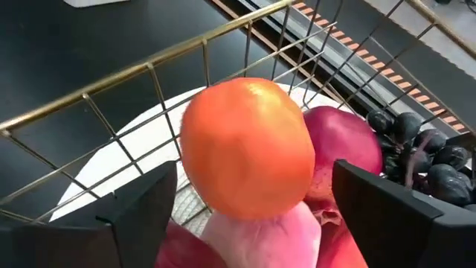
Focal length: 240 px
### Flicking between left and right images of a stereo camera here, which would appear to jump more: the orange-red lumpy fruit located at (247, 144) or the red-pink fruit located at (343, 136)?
the orange-red lumpy fruit

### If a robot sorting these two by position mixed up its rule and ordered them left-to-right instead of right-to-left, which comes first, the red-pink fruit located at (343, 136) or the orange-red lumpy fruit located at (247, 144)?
the orange-red lumpy fruit

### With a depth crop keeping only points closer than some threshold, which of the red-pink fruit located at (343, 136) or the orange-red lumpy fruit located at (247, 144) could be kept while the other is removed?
the orange-red lumpy fruit

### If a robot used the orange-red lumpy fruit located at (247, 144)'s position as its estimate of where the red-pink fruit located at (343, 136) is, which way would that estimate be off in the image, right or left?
left

